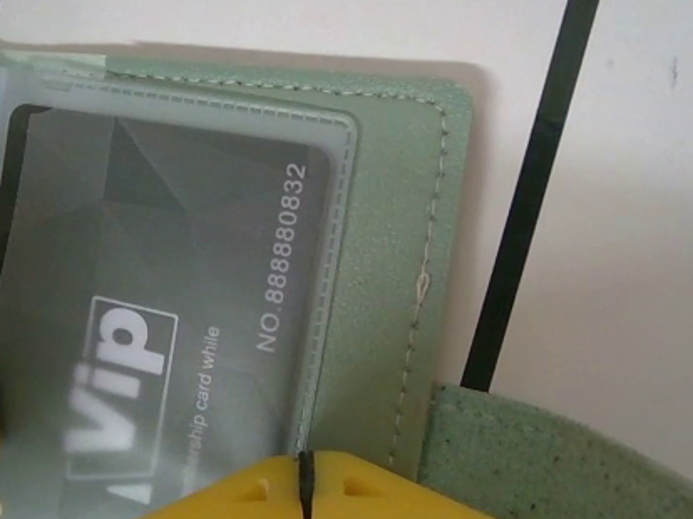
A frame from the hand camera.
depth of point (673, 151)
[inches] About 3.5 inches.
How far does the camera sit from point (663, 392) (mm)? About 88 millimetres.
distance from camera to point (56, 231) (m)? About 0.101 metres.
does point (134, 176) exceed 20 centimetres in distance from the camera No.
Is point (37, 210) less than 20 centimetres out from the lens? Yes.
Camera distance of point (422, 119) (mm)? About 93 millimetres.
